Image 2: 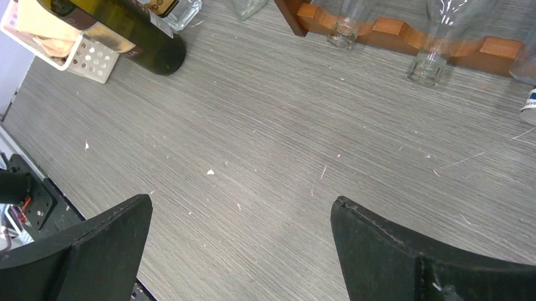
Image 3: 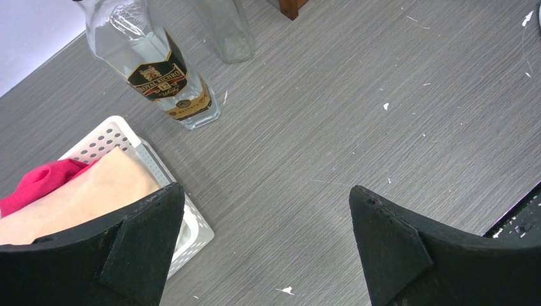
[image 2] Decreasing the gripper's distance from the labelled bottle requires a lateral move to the left.
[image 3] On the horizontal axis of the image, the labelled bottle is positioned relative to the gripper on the left.
